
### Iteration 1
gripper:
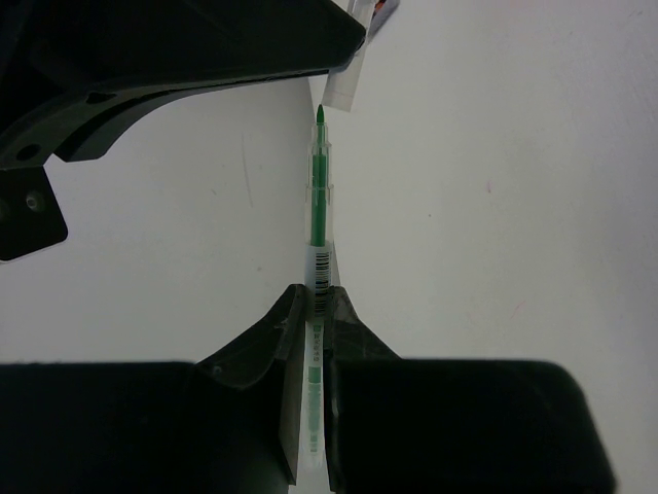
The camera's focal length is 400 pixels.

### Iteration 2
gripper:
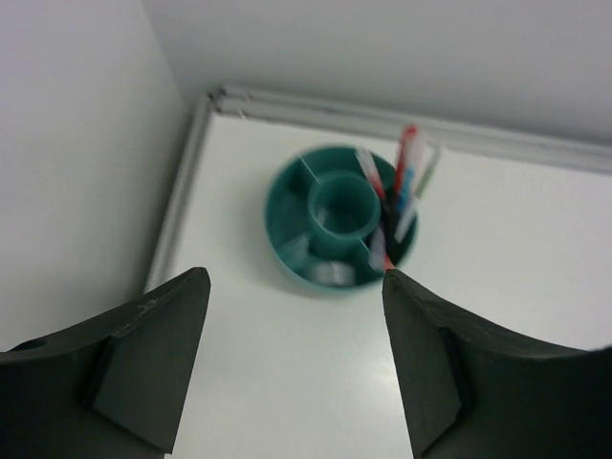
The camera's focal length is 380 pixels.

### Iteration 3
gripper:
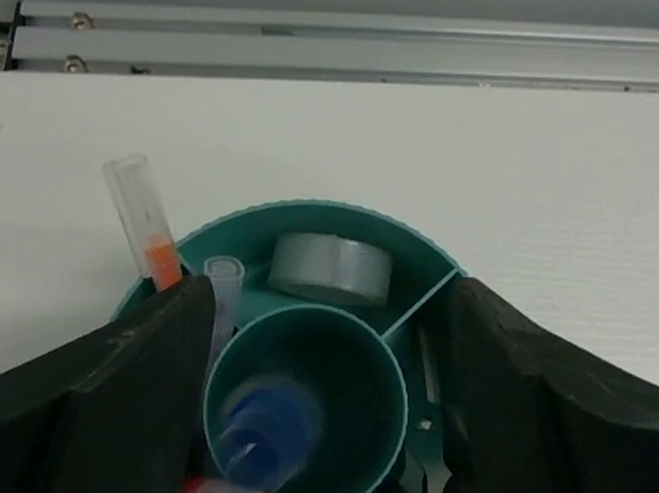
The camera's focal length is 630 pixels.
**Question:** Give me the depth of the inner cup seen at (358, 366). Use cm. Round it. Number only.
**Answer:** 21

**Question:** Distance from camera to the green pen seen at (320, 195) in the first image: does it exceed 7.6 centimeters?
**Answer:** yep

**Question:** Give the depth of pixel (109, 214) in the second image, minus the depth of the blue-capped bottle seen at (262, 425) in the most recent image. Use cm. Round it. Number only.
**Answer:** 25

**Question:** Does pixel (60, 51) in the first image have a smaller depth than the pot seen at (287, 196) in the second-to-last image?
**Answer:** yep

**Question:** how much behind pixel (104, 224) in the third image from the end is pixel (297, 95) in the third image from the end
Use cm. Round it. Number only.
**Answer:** 18

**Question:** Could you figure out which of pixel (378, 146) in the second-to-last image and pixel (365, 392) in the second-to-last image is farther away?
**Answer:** pixel (378, 146) in the second-to-last image

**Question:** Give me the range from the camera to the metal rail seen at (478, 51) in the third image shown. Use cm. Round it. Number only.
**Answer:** 38

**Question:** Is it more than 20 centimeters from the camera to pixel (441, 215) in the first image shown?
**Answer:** yep

